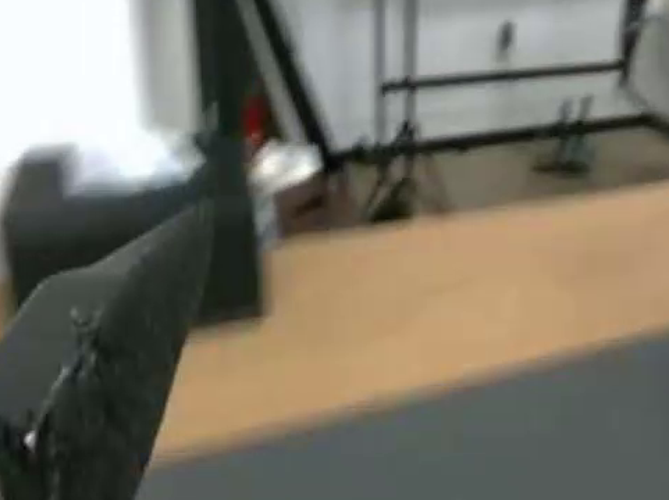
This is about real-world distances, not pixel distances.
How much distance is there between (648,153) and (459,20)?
111.9 centimetres

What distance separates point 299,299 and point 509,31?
2.761 m

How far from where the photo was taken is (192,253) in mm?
125

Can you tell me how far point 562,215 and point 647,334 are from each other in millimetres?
204

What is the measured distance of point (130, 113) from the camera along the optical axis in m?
0.628

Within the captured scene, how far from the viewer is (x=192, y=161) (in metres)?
0.626

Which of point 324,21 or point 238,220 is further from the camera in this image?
point 324,21

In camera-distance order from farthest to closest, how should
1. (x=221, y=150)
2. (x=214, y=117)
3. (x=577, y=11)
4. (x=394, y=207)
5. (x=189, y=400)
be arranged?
(x=577, y=11), (x=394, y=207), (x=214, y=117), (x=221, y=150), (x=189, y=400)

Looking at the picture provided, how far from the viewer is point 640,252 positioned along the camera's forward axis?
0.694 m

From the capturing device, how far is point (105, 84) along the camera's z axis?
0.611 metres

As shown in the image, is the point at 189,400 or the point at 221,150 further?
the point at 221,150

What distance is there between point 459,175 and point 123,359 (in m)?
3.104

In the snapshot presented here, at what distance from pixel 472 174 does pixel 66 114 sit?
2.667 m

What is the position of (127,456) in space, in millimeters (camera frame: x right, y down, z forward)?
(-29, 22, 101)

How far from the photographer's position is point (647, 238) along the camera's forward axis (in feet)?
2.345

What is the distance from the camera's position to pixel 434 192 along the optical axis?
2.995 metres

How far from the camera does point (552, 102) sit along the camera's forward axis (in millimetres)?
3301

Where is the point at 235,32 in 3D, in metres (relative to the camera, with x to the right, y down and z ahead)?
(-0.109, -0.185, 0.787)

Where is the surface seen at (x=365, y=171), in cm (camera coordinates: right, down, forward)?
(14.8, -27.0, 311.6)

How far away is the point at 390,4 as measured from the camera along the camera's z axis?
2994 mm

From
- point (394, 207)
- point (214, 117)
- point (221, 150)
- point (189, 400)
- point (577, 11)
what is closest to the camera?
point (189, 400)

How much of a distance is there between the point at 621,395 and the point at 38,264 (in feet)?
1.515

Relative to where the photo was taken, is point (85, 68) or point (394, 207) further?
point (394, 207)
